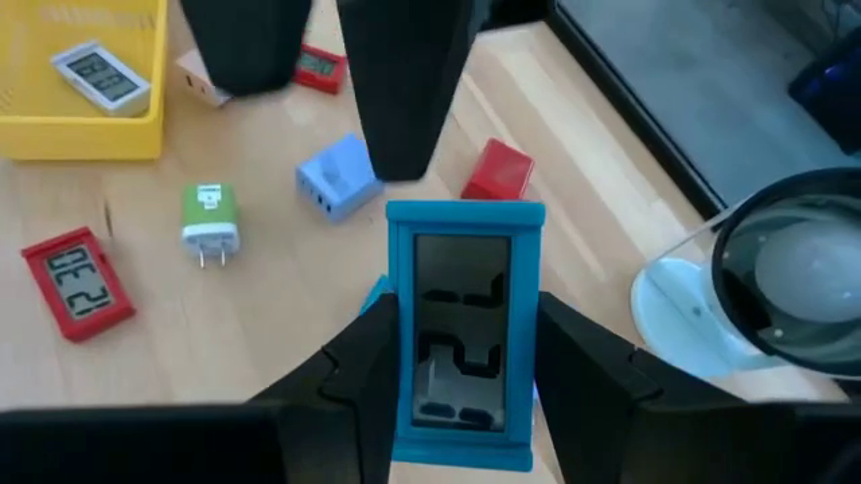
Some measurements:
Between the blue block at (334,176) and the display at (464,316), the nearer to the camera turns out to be the display.
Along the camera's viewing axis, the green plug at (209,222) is 27.3 centimeters out.
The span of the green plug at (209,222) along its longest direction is 4.8 centimeters.
